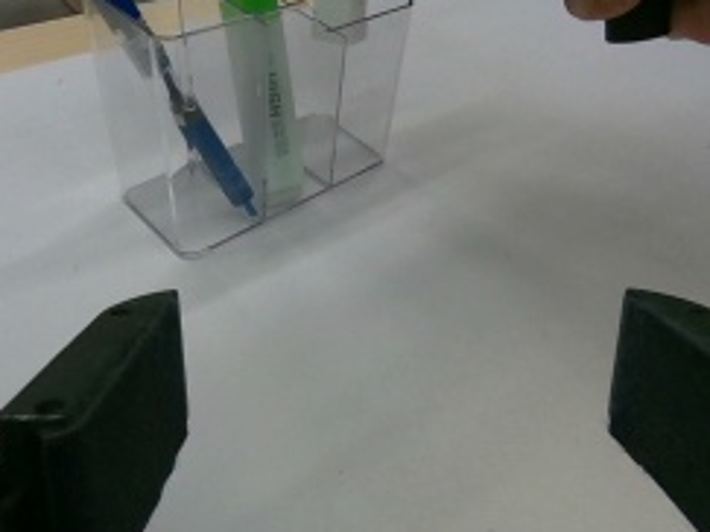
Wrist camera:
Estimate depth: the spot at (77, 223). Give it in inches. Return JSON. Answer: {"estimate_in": 11.3}
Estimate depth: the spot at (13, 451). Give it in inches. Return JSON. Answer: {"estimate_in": 2.5}
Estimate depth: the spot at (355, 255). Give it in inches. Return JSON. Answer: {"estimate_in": 11.4}
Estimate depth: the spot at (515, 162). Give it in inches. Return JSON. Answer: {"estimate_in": 14.0}
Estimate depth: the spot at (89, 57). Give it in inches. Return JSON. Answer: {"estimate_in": 15.4}
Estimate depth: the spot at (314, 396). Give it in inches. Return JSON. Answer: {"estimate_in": 9.2}
